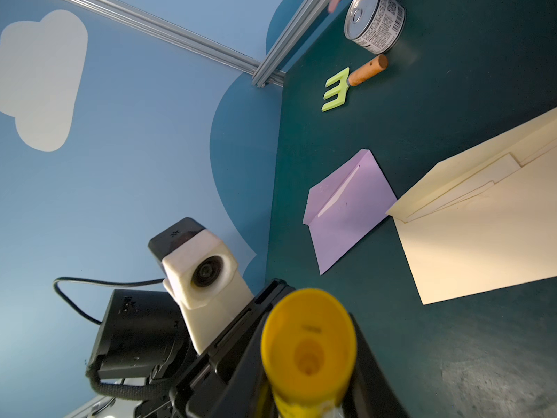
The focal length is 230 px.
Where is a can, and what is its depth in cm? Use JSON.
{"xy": [376, 18], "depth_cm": 34.8}
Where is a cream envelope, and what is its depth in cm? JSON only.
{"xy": [543, 222], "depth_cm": 20.6}
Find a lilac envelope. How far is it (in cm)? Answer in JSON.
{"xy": [350, 201], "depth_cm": 42.3}
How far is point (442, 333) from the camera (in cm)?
26.5
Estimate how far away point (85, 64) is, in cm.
55.0
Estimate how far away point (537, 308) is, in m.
0.203
